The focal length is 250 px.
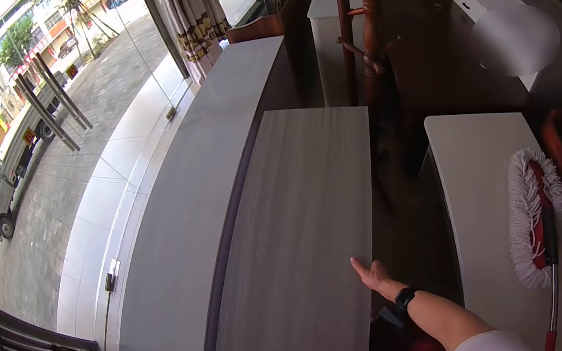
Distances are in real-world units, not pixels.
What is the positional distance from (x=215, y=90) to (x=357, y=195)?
2128mm

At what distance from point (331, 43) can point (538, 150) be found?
1.013 metres

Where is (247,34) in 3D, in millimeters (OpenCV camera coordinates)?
(-214, -778, 1244)

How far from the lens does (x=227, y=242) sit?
2.330ft

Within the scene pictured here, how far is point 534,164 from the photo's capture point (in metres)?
0.472

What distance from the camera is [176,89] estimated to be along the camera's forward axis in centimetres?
223.2

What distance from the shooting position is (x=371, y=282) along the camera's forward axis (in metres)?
0.506

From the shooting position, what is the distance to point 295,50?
1.254 meters

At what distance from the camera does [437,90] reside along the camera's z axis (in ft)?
4.074

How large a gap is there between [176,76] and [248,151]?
6.845 ft

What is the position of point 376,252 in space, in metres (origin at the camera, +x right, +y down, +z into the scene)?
(0.546, 0.465, 1.370)

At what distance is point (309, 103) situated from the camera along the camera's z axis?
1.572 meters

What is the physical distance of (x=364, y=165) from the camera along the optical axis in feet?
2.329

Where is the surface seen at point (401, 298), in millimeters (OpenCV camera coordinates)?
(224, 249, 411)

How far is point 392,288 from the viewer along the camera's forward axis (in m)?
0.456
